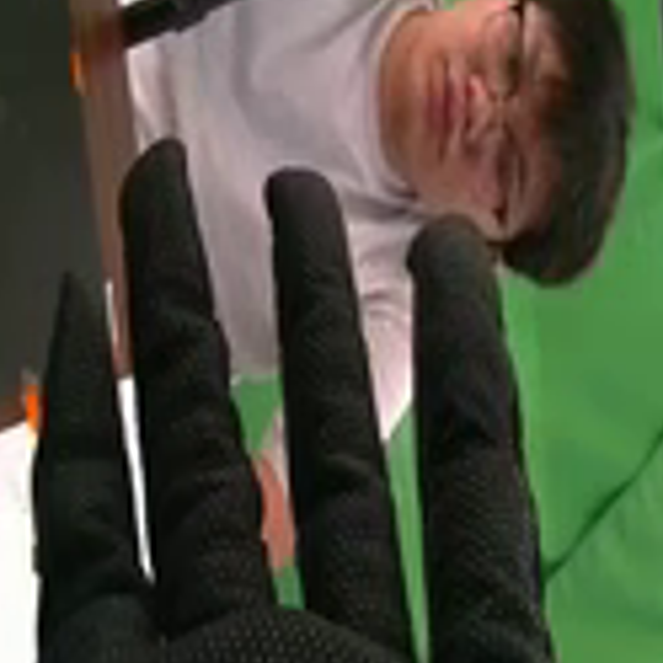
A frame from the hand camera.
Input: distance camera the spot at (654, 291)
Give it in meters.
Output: 1.49 m
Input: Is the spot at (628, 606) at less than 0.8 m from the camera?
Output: no
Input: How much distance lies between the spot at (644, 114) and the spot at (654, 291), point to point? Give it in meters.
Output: 0.24 m
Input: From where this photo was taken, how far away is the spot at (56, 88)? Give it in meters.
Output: 0.35 m
